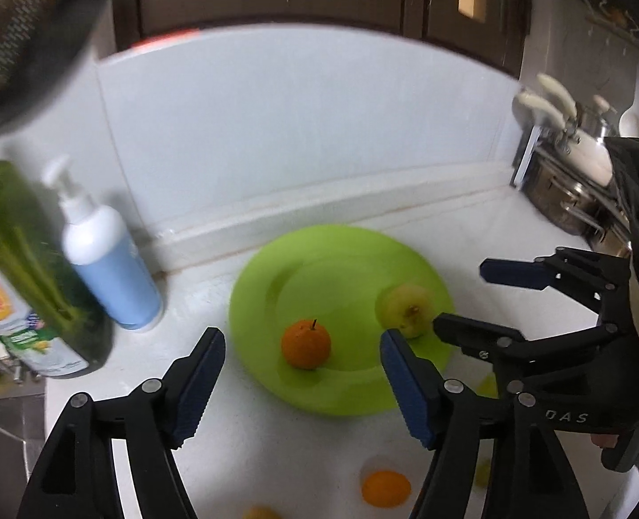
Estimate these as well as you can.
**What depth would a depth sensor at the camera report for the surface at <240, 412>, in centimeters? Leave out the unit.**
19.2

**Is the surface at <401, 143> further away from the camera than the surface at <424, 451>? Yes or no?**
Yes.

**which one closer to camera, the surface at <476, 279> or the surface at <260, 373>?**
surface at <260, 373>

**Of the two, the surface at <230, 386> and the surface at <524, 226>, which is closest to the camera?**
surface at <230, 386>

